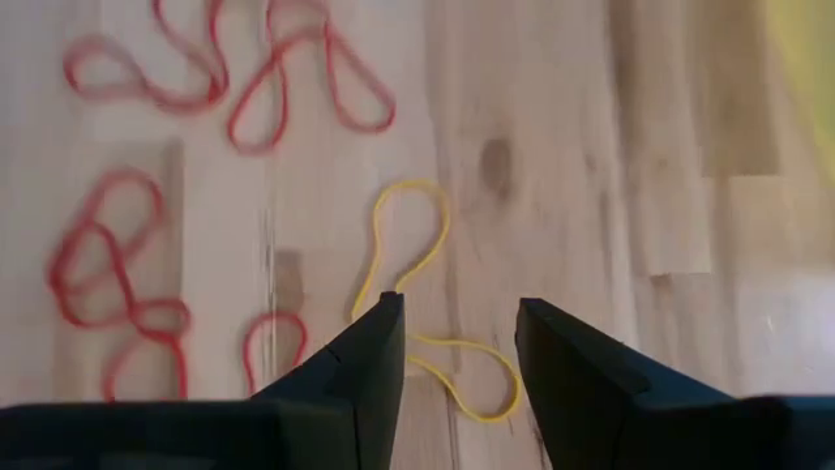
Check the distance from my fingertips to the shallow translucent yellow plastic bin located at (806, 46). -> Approximately 10.2 in.
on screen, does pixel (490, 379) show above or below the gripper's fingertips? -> Below.
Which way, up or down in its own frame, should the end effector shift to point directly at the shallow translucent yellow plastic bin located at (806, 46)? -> Up.
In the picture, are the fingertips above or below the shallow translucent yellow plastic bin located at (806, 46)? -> Below.
